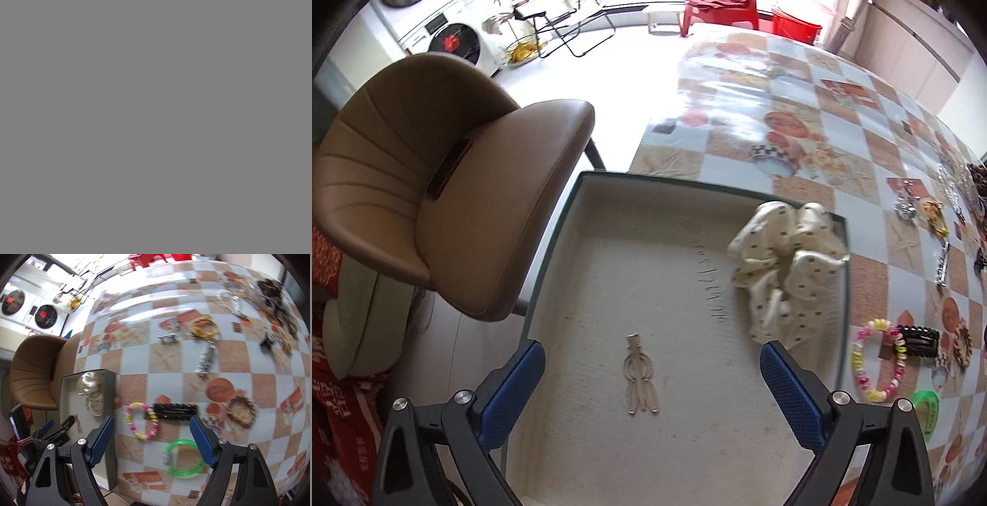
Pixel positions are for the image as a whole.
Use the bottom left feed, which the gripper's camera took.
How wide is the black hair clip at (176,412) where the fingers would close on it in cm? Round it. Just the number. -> 3
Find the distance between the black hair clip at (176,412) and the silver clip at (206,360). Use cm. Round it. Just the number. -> 10
